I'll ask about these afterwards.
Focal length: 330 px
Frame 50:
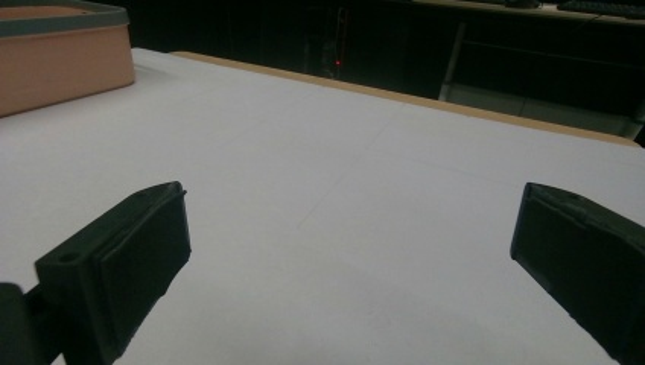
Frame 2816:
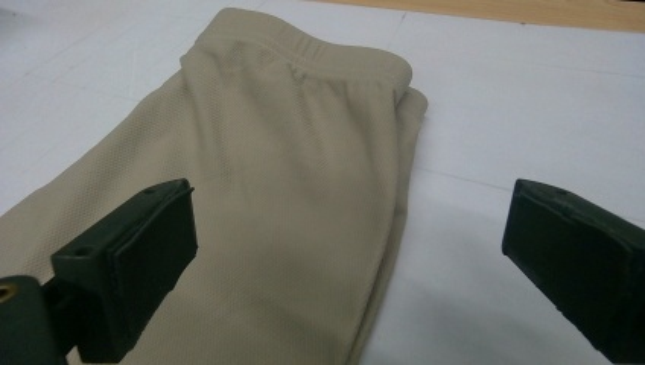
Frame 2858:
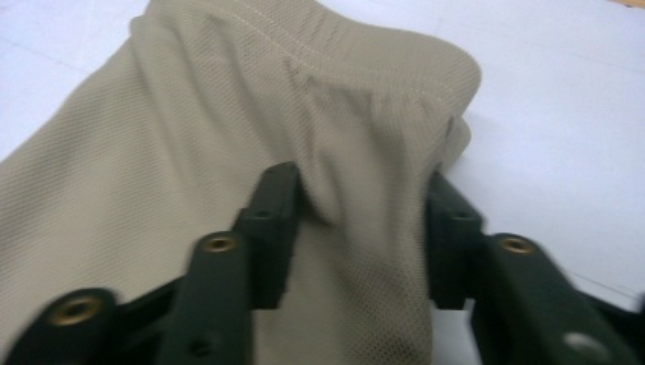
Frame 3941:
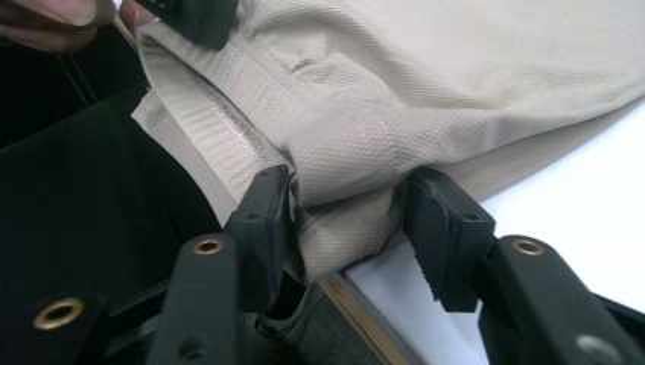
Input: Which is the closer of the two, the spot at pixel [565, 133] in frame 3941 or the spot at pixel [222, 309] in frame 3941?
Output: The spot at pixel [222, 309] in frame 3941.
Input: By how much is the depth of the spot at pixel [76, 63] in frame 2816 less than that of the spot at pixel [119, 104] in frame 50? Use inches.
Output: 5.6 in.
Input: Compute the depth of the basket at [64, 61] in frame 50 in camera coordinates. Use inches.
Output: 14.4 in.
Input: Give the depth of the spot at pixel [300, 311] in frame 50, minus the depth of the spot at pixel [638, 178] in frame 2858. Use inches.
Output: 2.0 in.
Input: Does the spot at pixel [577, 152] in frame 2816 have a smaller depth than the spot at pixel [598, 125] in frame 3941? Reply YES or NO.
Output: NO.
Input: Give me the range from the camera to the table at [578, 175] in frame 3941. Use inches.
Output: 4.2 in.
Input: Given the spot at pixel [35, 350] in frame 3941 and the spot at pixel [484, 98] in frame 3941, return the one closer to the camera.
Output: The spot at pixel [35, 350] in frame 3941.
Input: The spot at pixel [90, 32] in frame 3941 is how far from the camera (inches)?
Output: 7.3 in.
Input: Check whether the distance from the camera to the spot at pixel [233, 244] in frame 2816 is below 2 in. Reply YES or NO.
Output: NO.
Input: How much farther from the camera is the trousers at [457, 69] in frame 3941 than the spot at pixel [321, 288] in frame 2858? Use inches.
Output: 2.0 in.
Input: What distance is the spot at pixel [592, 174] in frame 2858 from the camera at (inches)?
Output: 4.7 in.
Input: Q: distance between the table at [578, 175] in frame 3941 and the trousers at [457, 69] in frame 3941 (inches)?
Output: 2.3 in.
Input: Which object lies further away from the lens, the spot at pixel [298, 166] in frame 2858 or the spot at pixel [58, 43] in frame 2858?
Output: The spot at pixel [58, 43] in frame 2858.
